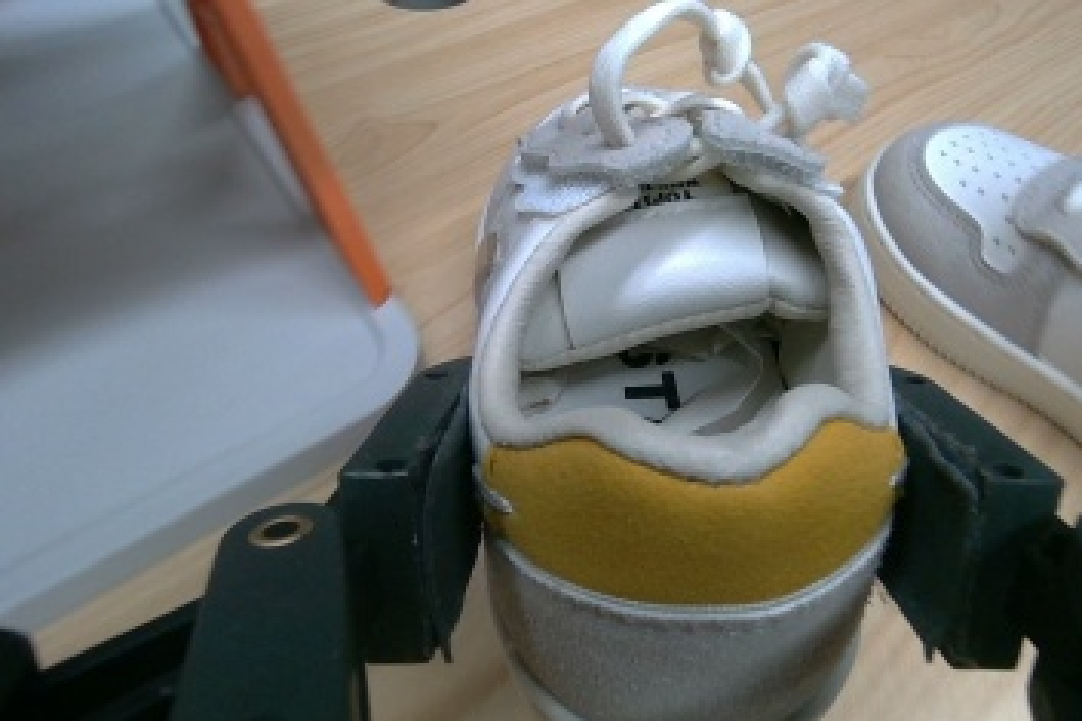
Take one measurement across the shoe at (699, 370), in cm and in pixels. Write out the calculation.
Real size ~ 4.9 cm
Opposite edges: (471, 394), (885, 352)
Size in the image = sqrt((885 - 471)**2 + (394 - 352)**2) = 416 px
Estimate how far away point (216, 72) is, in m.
0.239
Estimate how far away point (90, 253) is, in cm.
19.5
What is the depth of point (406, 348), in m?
0.179
